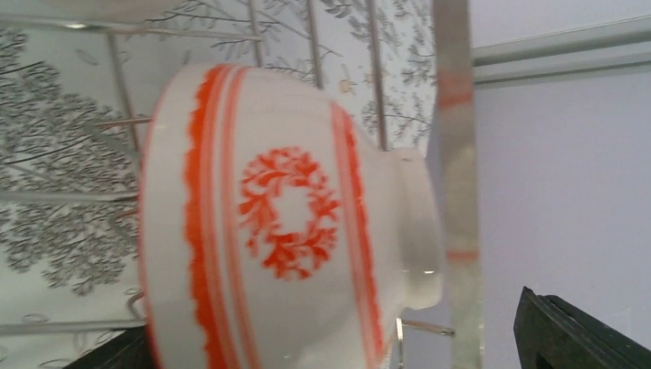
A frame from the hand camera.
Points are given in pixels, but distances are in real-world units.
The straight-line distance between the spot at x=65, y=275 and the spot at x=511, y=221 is 31.2 centimeters.
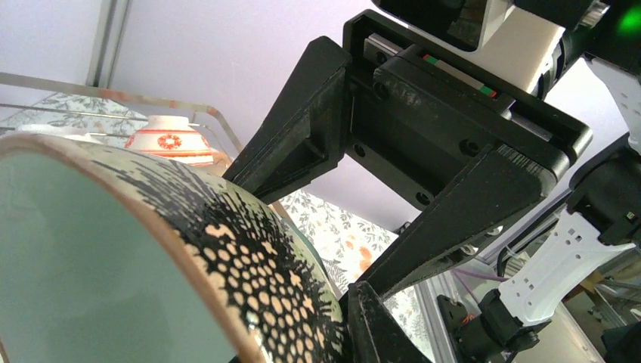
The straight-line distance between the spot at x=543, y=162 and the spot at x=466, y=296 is 71.2 centimeters.
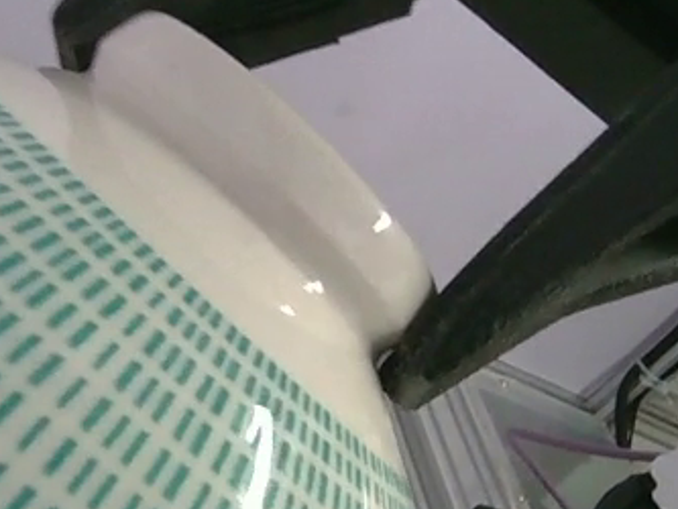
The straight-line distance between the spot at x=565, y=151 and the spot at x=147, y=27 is 68.6 centimeters.
